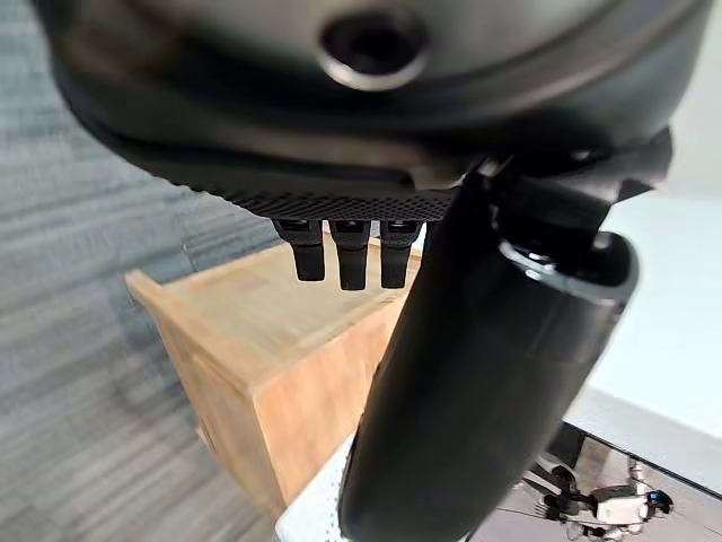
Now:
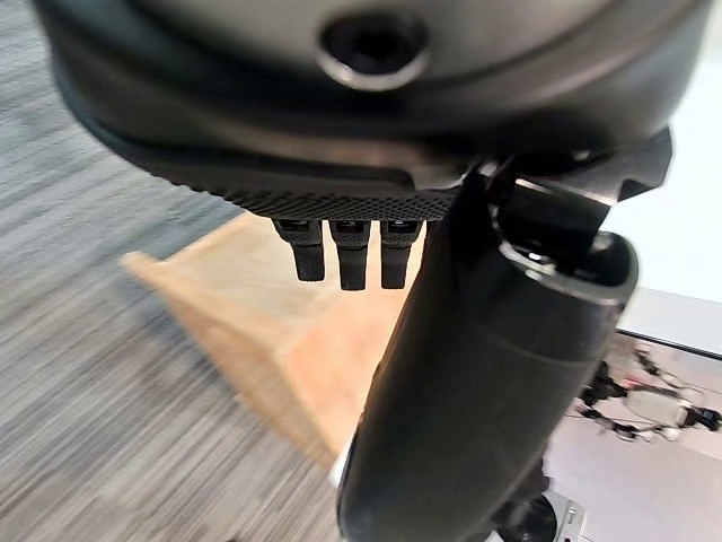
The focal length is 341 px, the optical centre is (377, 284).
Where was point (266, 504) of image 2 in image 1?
out of view
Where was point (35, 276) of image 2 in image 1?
[41, 277]
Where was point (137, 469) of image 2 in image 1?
[78, 485]
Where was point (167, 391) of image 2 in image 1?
[130, 409]
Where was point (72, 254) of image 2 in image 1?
[81, 264]
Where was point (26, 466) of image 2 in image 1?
out of view
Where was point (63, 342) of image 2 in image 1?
[47, 343]
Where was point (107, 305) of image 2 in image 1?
[98, 315]
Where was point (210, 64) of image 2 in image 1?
on the gripper
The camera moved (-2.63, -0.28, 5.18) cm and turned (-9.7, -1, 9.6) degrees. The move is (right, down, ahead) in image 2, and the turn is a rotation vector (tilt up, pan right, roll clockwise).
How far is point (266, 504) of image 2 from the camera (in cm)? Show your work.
In image 1: out of view, so can't triangulate
Depth ≈ 89.0 cm
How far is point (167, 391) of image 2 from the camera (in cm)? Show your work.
In image 1: (130, 409)
Lens distortion: small
Without the rotation = (130, 409) rotated by (9.7, 1, -9.6) degrees = (170, 382)
Shift in y = 382 - 391 = -9 px, too small to triangulate
Depth ≈ 65.0 cm
